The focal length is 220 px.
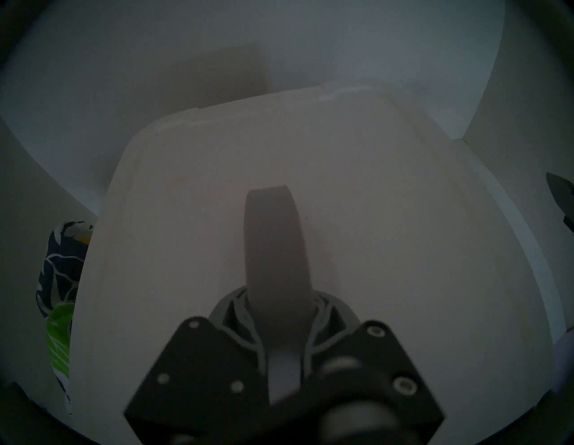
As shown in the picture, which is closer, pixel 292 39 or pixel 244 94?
pixel 292 39

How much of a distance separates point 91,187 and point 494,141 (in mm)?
906

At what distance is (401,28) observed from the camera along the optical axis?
277 millimetres

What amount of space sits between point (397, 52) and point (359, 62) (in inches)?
2.75

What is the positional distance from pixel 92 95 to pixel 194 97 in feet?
0.54

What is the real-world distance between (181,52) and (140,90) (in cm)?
8.9

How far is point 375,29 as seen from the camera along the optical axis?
0.915 ft

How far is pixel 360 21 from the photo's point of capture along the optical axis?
0.27 m

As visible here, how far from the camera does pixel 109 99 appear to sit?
28.8 cm

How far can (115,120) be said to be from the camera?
0.32 metres

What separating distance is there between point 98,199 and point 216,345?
1.875ft

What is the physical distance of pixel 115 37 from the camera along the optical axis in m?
0.22

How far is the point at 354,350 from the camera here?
6.7cm

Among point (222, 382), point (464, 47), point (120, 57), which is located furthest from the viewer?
point (464, 47)

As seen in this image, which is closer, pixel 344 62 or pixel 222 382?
pixel 222 382

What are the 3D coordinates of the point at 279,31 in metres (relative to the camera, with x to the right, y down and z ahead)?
(-0.009, -0.265, 0.269)

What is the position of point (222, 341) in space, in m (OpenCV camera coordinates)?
(-0.022, 0.041, 0.072)

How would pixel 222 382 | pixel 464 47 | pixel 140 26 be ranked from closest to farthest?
1. pixel 222 382
2. pixel 140 26
3. pixel 464 47

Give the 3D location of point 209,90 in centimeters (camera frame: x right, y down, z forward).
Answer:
(-12.0, -20.6, 32.0)

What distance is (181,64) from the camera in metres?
0.28

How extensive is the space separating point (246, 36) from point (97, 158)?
35.3cm

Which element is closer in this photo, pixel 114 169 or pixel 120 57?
pixel 120 57

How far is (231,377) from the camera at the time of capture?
56mm
